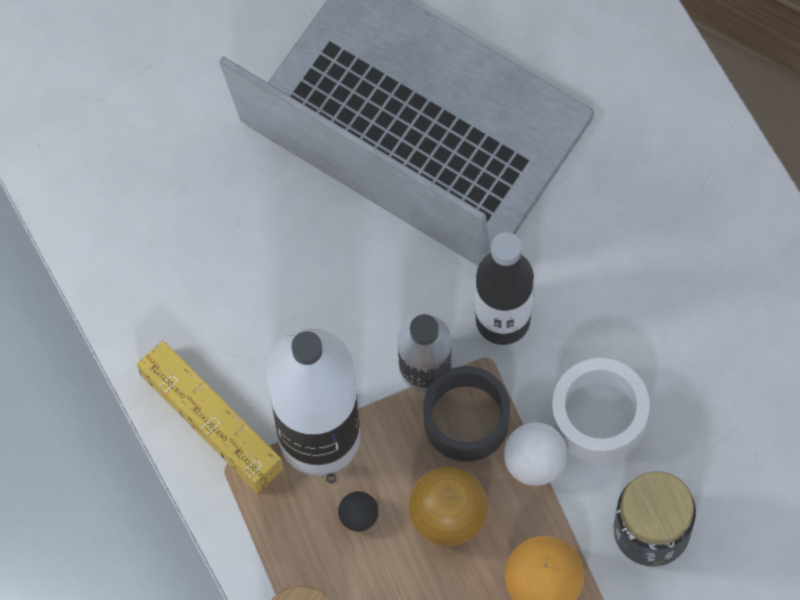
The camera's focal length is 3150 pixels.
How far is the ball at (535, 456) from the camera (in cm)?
330.2
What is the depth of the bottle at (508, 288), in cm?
326.2
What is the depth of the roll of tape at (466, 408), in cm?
331.6
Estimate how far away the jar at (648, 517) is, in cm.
323.1
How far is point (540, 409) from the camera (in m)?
3.372
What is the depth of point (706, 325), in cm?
340.0
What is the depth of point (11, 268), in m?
4.079
